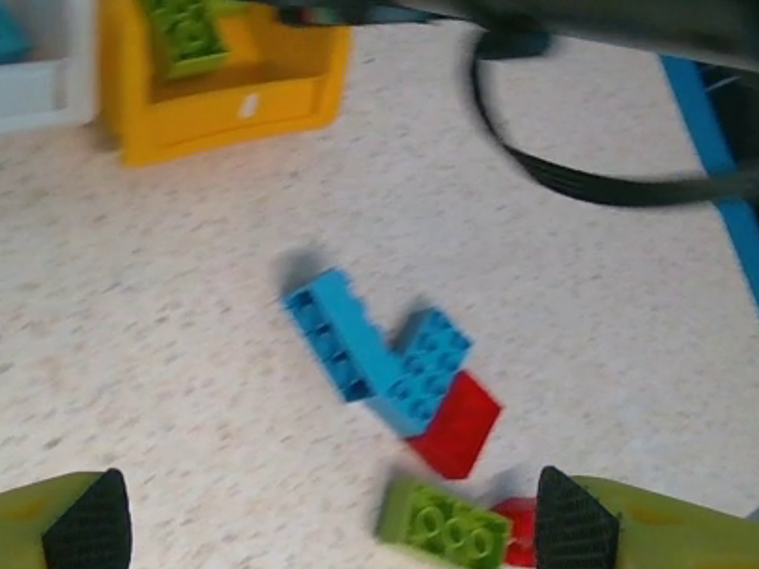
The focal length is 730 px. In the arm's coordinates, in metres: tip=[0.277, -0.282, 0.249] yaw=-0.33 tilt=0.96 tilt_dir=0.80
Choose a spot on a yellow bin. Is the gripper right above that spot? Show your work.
Yellow bin: at (279, 85)
Going straight down, the gripper lands at: (19, 512)
Gap right in the image: about 0.082 m
Gap up in the image: about 0.194 m
Image right, in the arm's axes = (cos(yaw), sin(yaw)) = (cos(-0.33), sin(-0.33)) = (0.946, -0.324)
Image up, in the arm's axes = (-sin(yaw), cos(yaw)) = (0.324, 0.946)
Move = gap right * image right + gap up * image up = 0.082 * (0.946, -0.324) + 0.194 * (0.324, 0.946) = (0.140, 0.157) m
New position = tip + move = (0.277, -0.282) + (0.140, 0.157) = (0.417, -0.125) m
Distance to move = sqrt(0.140^2 + 0.157^2) = 0.210 m
Lined up (within 0.02 m)? 0.210 >= 0.02, so no
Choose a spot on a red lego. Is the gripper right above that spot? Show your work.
Red lego: at (449, 446)
Going straight down, the gripper lands at: (19, 512)
Gap right in the image: about 0.197 m
Gap up in the image: about 0.035 m
Image right, in the arm's axes = (cos(yaw), sin(yaw)) = (cos(-0.33), sin(-0.33)) = (0.946, -0.324)
Image up, in the arm's axes = (-sin(yaw), cos(yaw)) = (0.324, 0.946)
Move = gap right * image right + gap up * image up = 0.197 * (0.946, -0.324) + 0.035 * (0.324, 0.946) = (0.198, -0.031) m
New position = tip + move = (0.277, -0.282) + (0.198, -0.031) = (0.475, -0.313) m
Distance to move = sqrt(0.198^2 + (-0.031)^2) = 0.200 m
Lined up (within 0.02 m)? 0.200 >= 0.02, so no
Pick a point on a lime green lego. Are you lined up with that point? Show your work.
Lime green lego: at (429, 521)
Going straight down, the gripper lands at: (19, 512)
Gap right in the image: about 0.187 m
Gap up in the image: about -0.002 m
Image right, in the arm's axes = (cos(yaw), sin(yaw)) = (cos(-0.33), sin(-0.33)) = (0.946, -0.324)
Image up, in the arm's axes = (-sin(yaw), cos(yaw)) = (0.324, 0.946)
Move = gap right * image right + gap up * image up = 0.187 * (0.946, -0.324) + (-0.002) * (0.324, 0.946) = (0.176, -0.062) m
New position = tip + move = (0.277, -0.282) + (0.176, -0.062) = (0.453, -0.344) m
Distance to move = sqrt(0.176^2 + (-0.062)^2) = 0.187 m
Lined up (within 0.02 m)? 0.187 >= 0.02, so no
